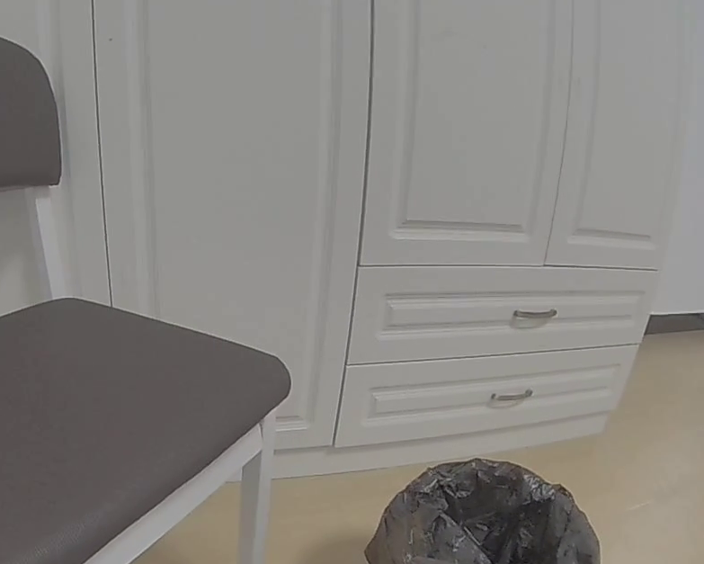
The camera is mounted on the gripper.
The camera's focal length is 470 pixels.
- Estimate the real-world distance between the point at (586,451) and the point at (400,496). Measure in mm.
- Somewhere around 798 mm.
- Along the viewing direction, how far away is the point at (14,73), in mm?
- Looks like 449 mm.
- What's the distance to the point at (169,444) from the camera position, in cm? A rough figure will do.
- About 30 cm from the camera.
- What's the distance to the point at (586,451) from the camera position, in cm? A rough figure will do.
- That's 114 cm.
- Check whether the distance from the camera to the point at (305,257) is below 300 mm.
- No.
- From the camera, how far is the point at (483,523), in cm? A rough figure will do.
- It's roughly 63 cm from the lens.
